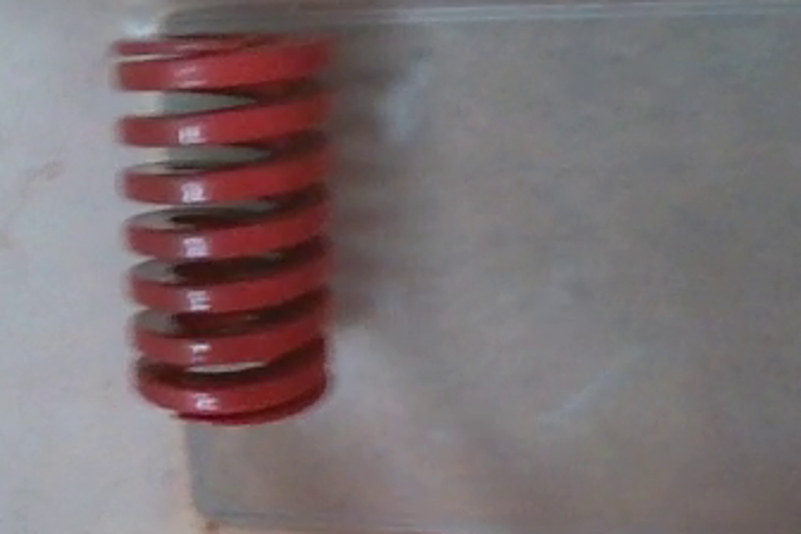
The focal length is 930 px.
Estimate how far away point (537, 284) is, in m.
0.147
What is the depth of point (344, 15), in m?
0.138
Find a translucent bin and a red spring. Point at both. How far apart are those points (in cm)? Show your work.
Translucent bin: pixel (694, 134), depth ≈ 13.5 cm
Red spring: pixel (227, 284), depth ≈ 12.2 cm
Offset in the image plane ≈ 7.1 cm
Depth offset = 13.5 − 12.2 = 1.3 cm
Total distance = √(offset in the image plane² + depth offset²) = √(7.1² + 1.3²) = 7.2 cm
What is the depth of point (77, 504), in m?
0.175
